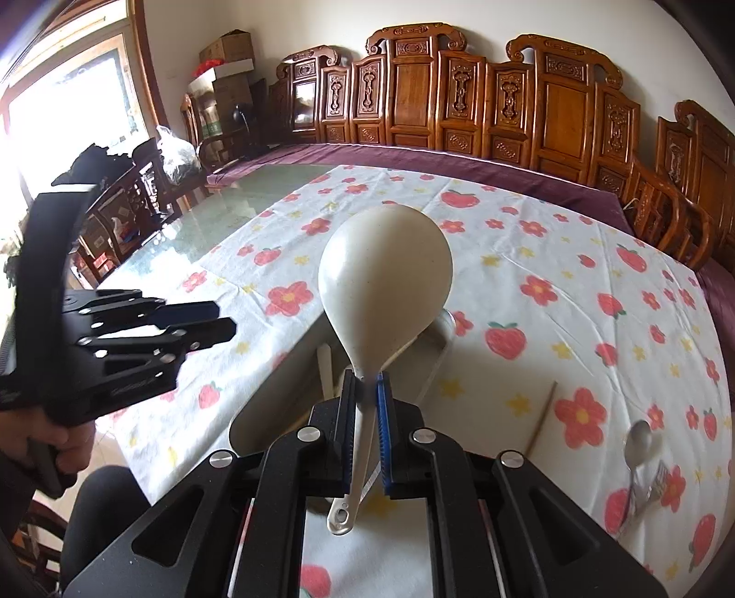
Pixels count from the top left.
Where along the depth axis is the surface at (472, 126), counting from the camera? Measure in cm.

approximately 97.8 centimetres

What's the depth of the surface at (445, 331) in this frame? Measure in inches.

approximately 10.3 inches

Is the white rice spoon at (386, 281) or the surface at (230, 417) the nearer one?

the white rice spoon at (386, 281)

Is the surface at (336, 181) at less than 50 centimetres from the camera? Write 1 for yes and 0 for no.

0

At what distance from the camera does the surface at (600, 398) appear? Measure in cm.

approximately 21.5 centimetres

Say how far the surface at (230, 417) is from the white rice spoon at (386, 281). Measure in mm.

approximately 254 millimetres

